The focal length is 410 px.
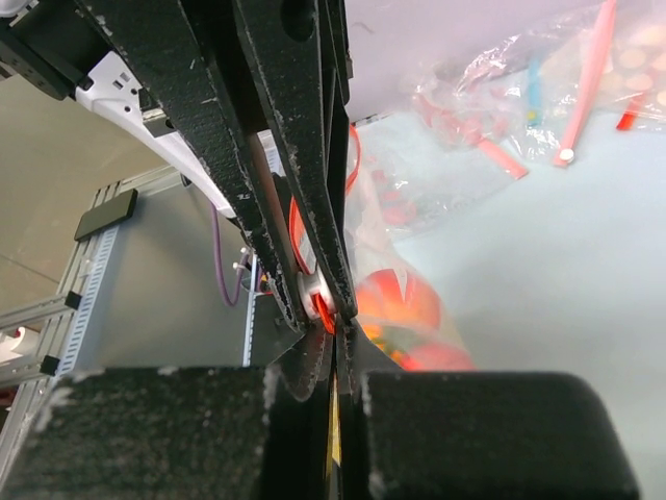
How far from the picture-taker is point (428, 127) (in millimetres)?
563

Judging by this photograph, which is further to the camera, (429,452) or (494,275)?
(494,275)

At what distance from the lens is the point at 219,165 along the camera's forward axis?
4.08 inches

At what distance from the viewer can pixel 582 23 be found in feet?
1.726

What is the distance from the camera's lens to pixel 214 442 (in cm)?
3.9

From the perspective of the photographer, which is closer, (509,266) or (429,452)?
(429,452)

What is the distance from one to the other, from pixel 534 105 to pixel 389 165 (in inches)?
7.61

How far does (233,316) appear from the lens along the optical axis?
1.849 ft

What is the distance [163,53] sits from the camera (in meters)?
0.087

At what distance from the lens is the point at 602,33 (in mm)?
509

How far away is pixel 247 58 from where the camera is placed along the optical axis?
93 millimetres

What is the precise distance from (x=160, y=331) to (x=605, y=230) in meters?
0.584

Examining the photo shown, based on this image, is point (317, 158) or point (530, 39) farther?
point (530, 39)

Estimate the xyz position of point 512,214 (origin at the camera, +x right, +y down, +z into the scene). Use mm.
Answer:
(183, -43, 478)

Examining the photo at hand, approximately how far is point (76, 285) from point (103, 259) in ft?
0.218

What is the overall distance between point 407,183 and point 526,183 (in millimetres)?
144

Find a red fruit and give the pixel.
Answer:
(401,302)

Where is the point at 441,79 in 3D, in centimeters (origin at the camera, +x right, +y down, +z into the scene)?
(12.2, -23.9, 57.5)
